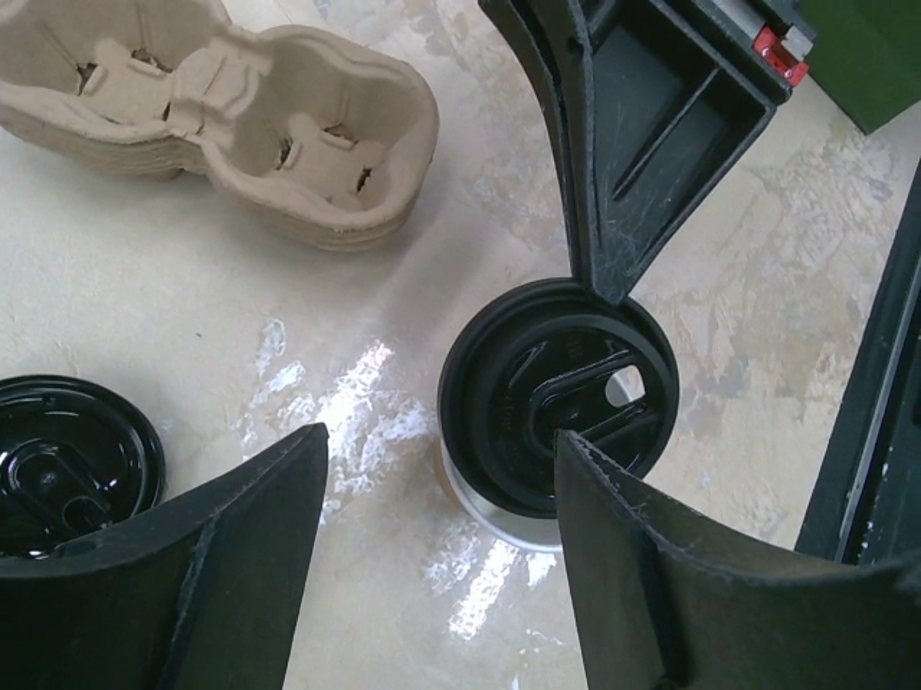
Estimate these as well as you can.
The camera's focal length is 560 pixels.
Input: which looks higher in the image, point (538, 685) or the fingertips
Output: the fingertips
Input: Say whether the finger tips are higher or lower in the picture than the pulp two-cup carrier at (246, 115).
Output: lower
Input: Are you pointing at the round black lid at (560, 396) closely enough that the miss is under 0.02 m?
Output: no
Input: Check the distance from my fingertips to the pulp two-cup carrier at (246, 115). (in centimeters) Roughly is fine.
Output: 21 cm
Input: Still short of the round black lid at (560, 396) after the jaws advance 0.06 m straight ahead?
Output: no
